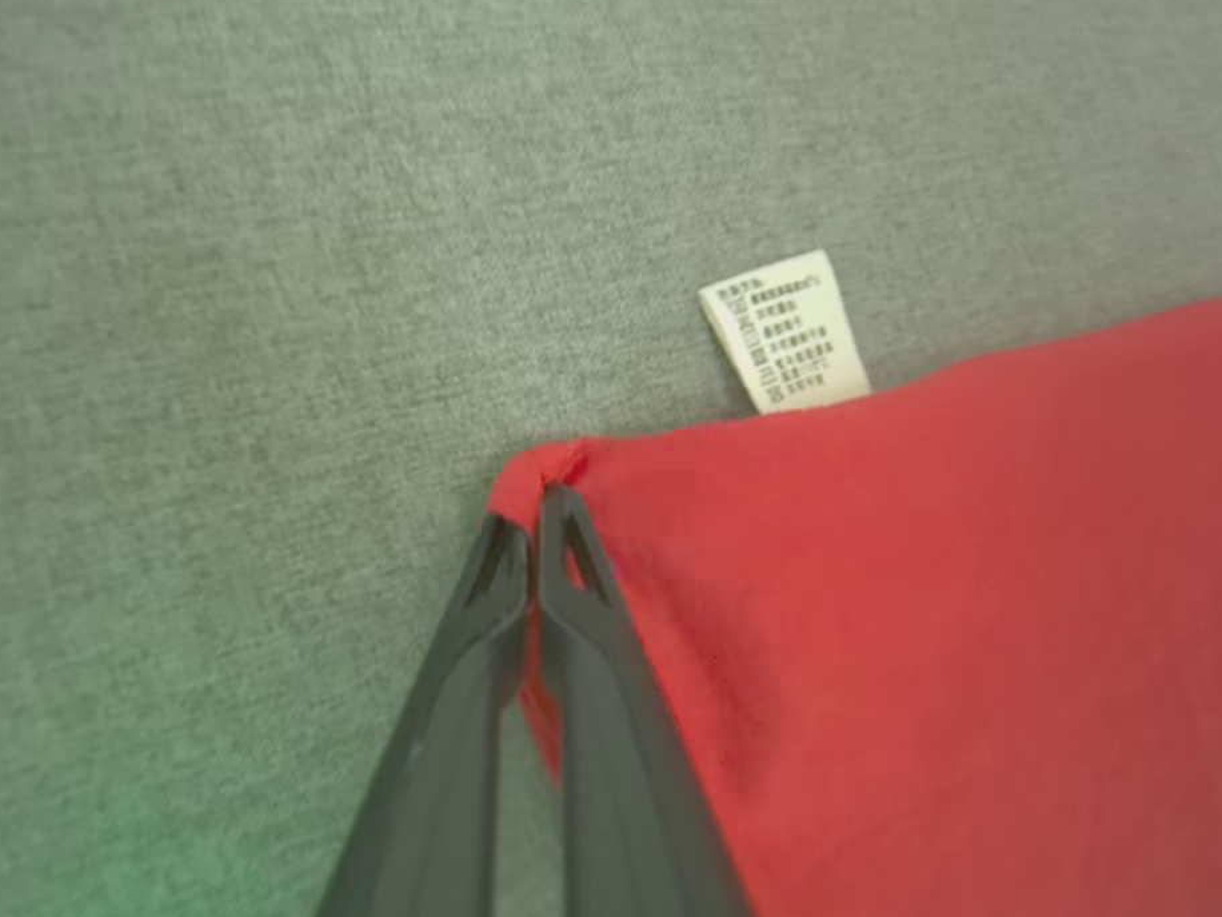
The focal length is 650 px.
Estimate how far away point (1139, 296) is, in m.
0.151
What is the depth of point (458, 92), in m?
0.100
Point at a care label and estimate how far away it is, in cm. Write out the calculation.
Location: (775, 306)
Edge pixels: (761, 269), (805, 406)
Span in the image = √((805 − 761)² + (406 − 269)²) = 144 px
True span ≈ 2.6 cm
Depth = focal length × true span ÷ span in the image = 650 × 2.6 ÷ 144 = 11.7 cm
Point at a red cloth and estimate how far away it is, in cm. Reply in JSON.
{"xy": [1001, 579], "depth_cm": 12.5}
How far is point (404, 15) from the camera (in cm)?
9.9
